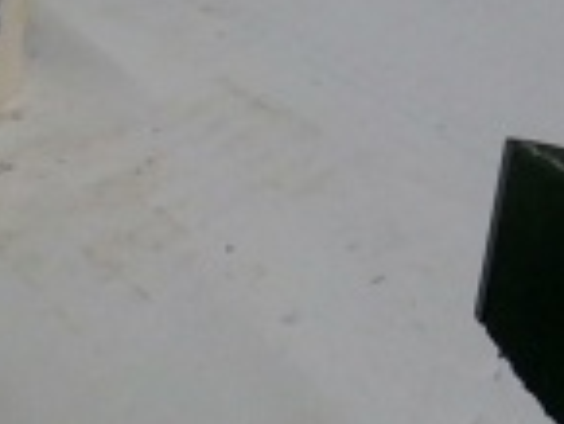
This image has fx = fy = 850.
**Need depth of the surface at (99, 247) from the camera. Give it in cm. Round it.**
approximately 25 cm

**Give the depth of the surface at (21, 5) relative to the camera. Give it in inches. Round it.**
approximately 11 in

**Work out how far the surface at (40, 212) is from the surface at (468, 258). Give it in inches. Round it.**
approximately 5 in

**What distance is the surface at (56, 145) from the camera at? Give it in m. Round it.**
approximately 0.29 m

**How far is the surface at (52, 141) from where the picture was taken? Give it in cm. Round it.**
approximately 29 cm

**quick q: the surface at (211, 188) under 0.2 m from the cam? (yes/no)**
no

